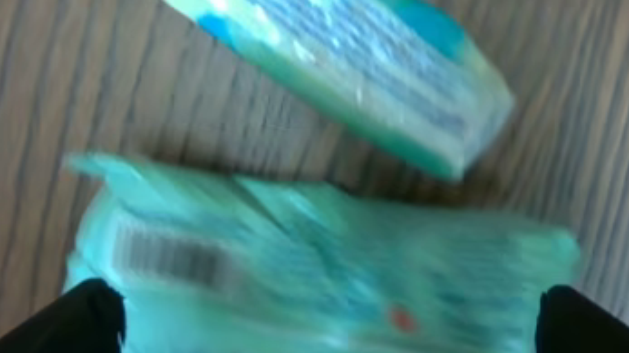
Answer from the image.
Operator: Listing the green packet at 334,308 and the barcode by position from left to right, someone accidentally reversed the order. Which ended up first, the barcode or the green packet at 334,308?
Robot: the green packet
Operator: A hand reaching in from which edge of the photo is less likely to knock the barcode, left or right?
Robot: right
